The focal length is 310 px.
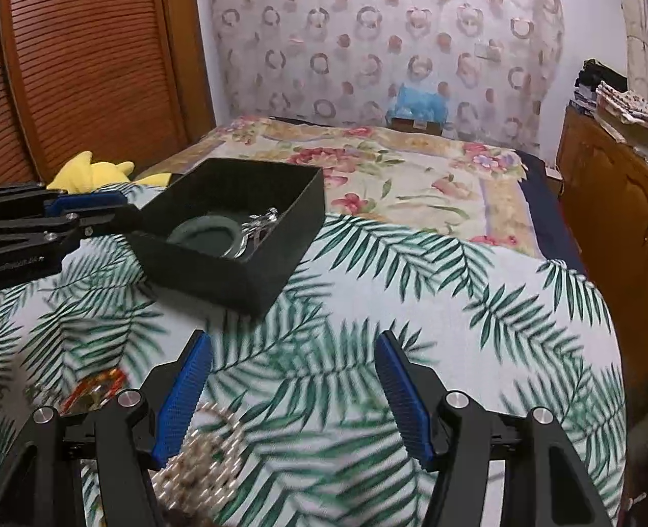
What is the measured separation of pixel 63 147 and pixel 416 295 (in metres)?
1.096

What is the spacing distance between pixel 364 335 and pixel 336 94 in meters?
2.008

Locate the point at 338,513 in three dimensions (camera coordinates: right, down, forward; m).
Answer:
(0.011, 0.125, 0.121)

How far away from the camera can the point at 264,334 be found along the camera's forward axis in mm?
205

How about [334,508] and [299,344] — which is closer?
[334,508]

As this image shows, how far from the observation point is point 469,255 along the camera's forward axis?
0.835 feet

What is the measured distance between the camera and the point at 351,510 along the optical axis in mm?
122

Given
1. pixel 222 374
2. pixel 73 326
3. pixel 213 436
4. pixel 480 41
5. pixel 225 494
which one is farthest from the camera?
pixel 480 41

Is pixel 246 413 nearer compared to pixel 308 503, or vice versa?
pixel 308 503

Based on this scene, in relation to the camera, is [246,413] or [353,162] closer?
[246,413]

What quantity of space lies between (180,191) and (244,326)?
0.484 ft

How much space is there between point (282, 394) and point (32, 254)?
152mm

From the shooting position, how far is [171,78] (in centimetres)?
107.6

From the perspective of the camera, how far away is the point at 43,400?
0.491 ft

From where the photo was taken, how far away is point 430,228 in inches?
29.53

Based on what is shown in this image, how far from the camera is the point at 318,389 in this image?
17.6 cm

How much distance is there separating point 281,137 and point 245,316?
122.4 cm

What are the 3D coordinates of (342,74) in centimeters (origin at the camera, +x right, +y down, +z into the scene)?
(14.3, -119.8, 174.3)

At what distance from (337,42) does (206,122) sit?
3.699 ft

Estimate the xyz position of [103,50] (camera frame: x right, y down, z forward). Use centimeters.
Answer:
(-75.5, -76.1, 70.9)

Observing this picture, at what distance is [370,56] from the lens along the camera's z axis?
1622 mm

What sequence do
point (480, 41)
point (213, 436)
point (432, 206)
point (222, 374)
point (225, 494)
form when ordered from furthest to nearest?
point (480, 41), point (432, 206), point (222, 374), point (213, 436), point (225, 494)

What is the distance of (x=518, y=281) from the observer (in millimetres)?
229
